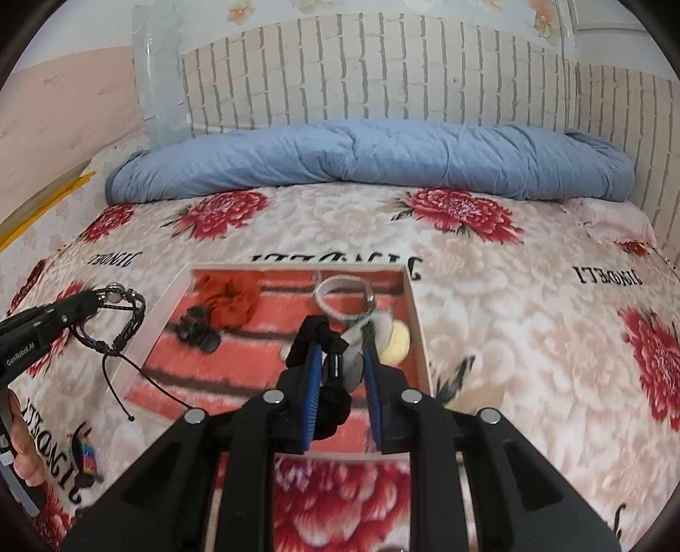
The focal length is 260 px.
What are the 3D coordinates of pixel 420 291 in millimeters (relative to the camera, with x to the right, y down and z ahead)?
(108, 17, 346)

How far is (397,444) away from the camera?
0.206ft

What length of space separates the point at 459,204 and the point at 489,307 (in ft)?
1.12

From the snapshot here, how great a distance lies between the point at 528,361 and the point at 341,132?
0.70 metres

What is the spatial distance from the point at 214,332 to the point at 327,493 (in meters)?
0.22

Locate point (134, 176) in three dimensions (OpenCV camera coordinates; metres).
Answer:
(-0.776, -0.385, 0.703)

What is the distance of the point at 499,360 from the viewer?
0.789ft

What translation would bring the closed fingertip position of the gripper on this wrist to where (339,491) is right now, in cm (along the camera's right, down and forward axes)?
(-0.2, 13.9, 3.3)

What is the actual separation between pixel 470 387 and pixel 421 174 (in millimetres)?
541

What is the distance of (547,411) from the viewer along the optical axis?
0.18 m

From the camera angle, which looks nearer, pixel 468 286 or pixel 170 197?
pixel 468 286

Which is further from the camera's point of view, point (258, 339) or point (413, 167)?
point (413, 167)

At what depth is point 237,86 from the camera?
0.84 m

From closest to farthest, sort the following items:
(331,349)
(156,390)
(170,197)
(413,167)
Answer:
(331,349) → (156,390) → (413,167) → (170,197)

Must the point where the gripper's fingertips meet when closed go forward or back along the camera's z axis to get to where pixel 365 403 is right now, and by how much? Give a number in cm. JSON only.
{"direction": "forward", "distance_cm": 9.2}

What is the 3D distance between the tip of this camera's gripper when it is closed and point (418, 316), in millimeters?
155

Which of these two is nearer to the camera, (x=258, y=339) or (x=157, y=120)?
(x=258, y=339)

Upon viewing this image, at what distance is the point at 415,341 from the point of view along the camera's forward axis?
0.854ft

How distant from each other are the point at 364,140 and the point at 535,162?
49.1 centimetres

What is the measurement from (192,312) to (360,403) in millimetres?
204

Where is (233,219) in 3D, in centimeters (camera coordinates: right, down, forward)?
(-24.6, -13.5, 55.2)

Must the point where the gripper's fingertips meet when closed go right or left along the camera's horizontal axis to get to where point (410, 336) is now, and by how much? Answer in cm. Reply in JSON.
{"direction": "right", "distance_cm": 7.7}

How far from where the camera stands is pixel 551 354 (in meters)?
0.23

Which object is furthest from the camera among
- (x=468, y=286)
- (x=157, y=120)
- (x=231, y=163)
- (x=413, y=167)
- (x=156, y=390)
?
(x=157, y=120)

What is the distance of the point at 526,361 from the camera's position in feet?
0.76

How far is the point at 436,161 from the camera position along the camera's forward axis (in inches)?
23.25

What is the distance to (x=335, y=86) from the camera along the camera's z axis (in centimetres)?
83.3
